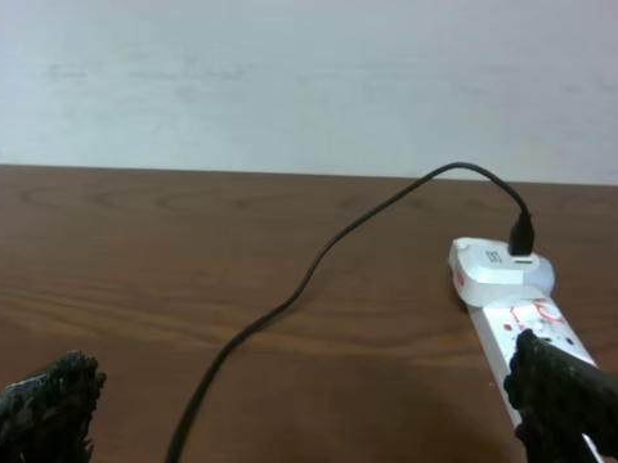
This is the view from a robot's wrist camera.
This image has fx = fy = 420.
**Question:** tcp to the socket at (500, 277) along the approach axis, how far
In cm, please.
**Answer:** 20.0

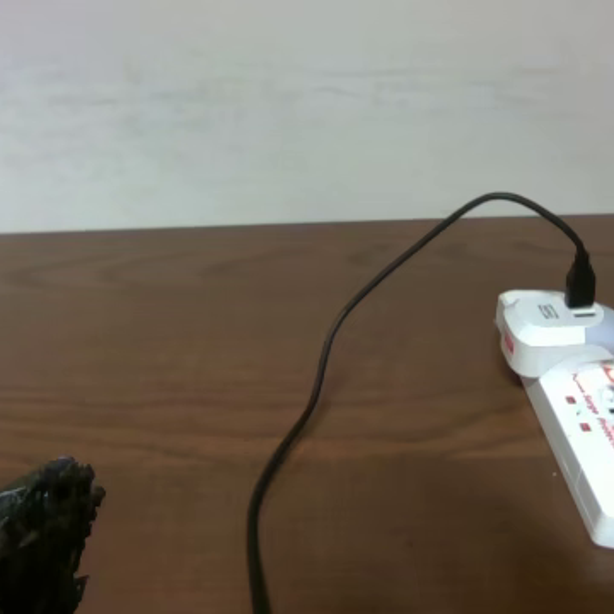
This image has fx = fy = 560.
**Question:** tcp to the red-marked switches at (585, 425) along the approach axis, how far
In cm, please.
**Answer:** 17.8

